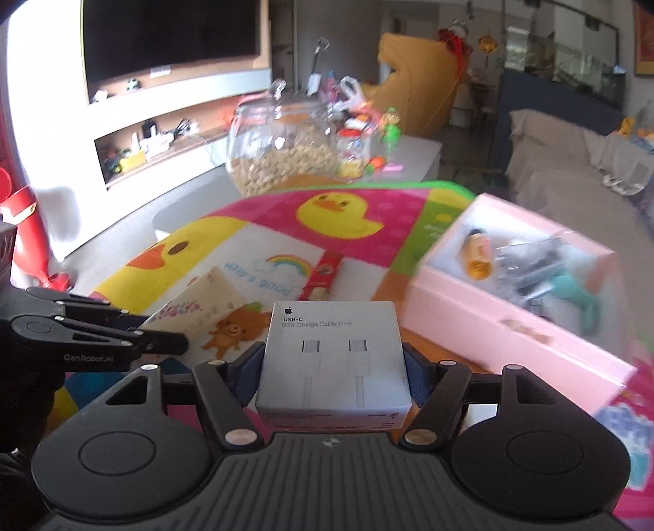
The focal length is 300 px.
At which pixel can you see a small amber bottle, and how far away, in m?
(478, 253), 0.309 m

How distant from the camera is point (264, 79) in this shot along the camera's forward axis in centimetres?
227.2

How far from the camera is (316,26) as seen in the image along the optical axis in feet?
8.360

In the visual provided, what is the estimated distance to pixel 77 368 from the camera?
0.429ft

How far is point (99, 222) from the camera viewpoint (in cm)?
148.3

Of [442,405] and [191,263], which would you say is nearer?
[442,405]

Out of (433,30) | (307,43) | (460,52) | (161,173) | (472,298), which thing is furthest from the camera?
(433,30)

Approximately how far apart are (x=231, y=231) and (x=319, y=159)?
36.7 cm

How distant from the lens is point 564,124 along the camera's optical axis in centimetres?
131.2

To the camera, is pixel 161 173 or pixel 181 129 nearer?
pixel 161 173

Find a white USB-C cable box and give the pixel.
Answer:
(333, 360)

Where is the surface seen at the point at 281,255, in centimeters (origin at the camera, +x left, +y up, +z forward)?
(5.6, 2.2, 34.3)

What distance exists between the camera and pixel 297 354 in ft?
0.396

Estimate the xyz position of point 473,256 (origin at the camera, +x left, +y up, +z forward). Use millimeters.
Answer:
(-157, 21, 308)

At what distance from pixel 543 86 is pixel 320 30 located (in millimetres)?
2514

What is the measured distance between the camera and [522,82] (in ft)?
4.664

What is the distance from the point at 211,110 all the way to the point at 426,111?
172.6cm

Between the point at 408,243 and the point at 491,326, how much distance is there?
189mm

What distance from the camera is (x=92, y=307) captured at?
0.655 ft
